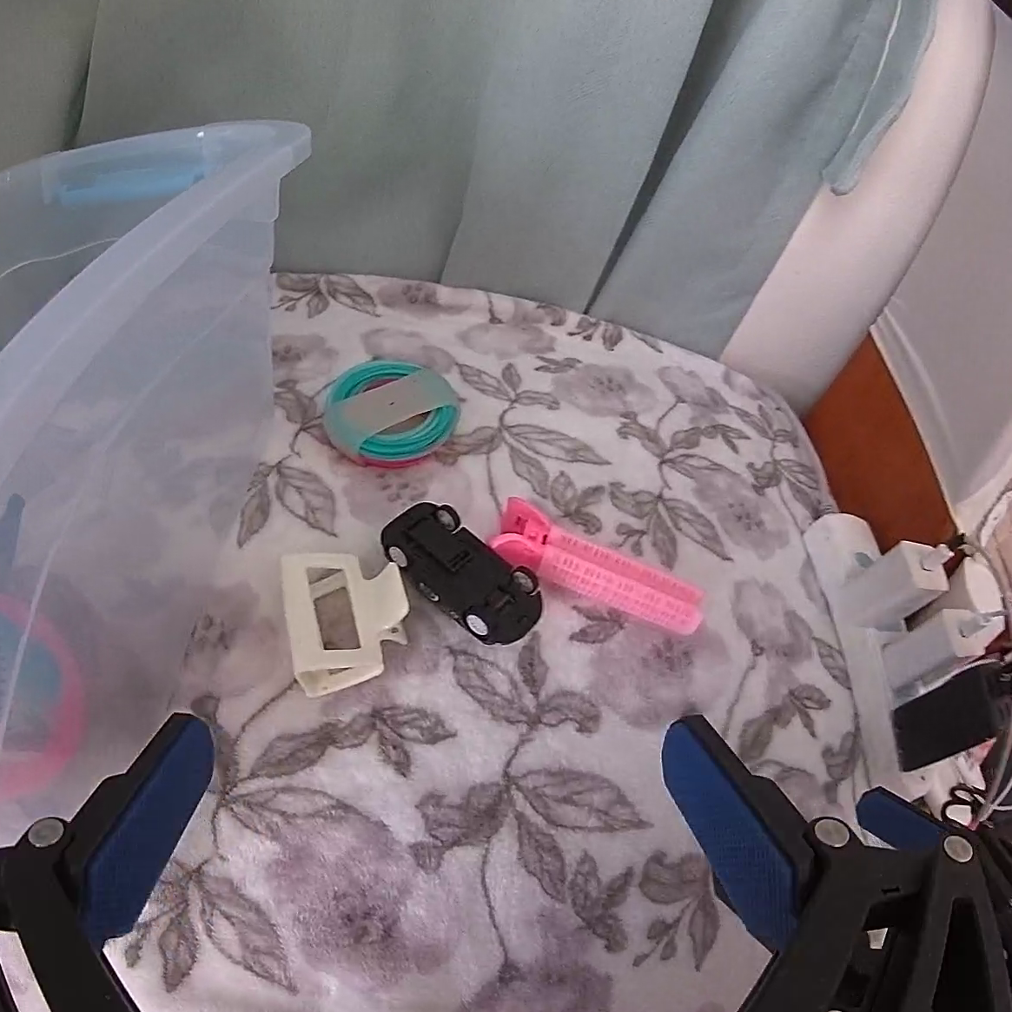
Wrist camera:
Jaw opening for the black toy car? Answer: Roughly 3.5 cm.
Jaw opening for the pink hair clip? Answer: Roughly 2.6 cm.
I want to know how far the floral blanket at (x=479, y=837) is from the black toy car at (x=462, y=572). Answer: The distance is about 10.6 cm.
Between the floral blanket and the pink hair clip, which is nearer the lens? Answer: The floral blanket, I think.
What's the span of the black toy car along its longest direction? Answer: Estimated 7.5 cm.
